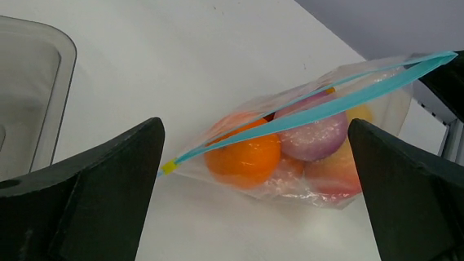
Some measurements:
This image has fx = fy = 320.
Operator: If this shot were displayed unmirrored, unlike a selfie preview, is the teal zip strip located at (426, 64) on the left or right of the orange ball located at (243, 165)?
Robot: right
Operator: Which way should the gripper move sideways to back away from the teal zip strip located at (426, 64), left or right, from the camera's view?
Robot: left
